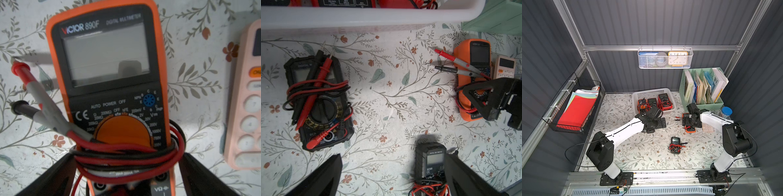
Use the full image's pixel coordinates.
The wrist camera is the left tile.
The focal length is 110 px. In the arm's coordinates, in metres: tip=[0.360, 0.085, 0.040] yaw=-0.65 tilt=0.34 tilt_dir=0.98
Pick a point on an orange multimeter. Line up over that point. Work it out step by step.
Orange multimeter: at (113, 71)
Going straight down, the gripper lands at: (130, 159)
Error right in the image ≈ -0.013 m
Error up in the image ≈ 0.068 m
Image right, in the arm's axes = (cos(yaw), sin(yaw)) = (cos(-0.65), sin(-0.65)) = (0.796, -0.605)
Image up, in the arm's axes = (-sin(yaw), cos(yaw)) = (0.605, 0.796)
Move = error right × image right + error up × image up = -0.013 × (0.796, -0.605) + 0.068 × (0.605, 0.796) = (0.031, 0.062) m
New position = tip + move = (0.360, 0.085) + (0.031, 0.062) = (0.391, 0.147) m
Length of the move = √(0.031² + 0.062²) = 0.069 m
Lined up already (within 0.02 m)? 0.069 ≥ 0.02, so no
